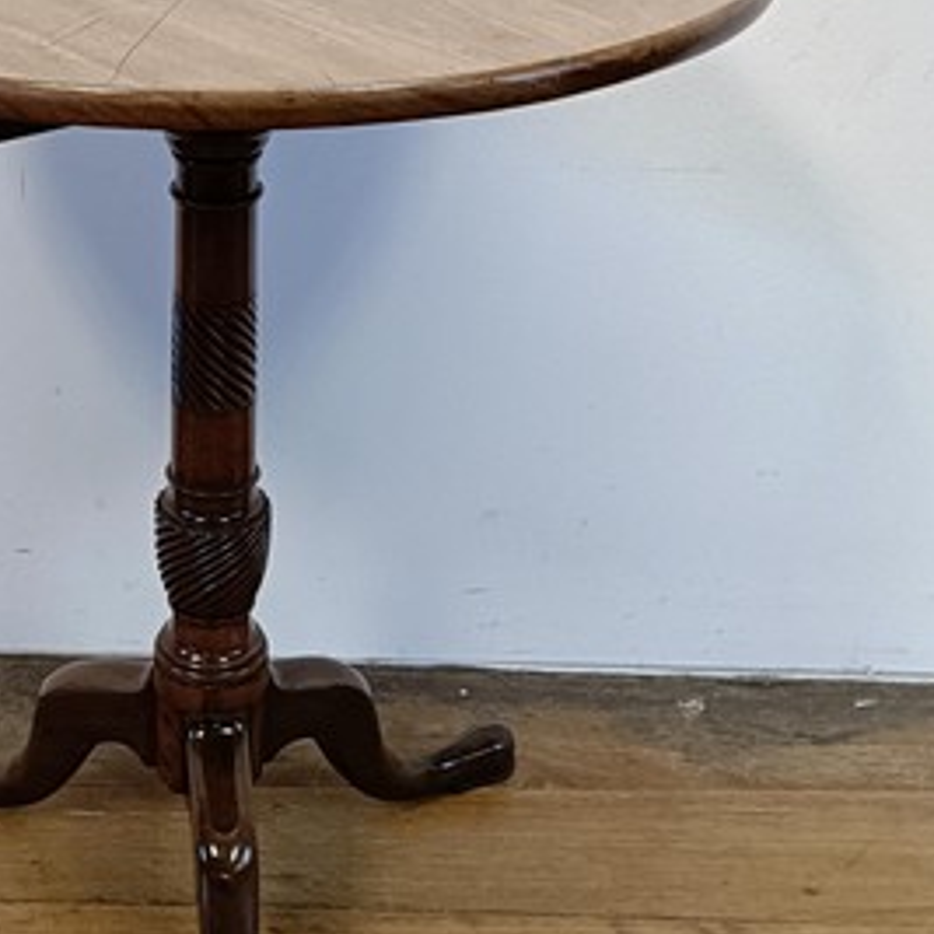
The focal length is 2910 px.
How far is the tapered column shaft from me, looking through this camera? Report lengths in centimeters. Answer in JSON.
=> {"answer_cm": 173}
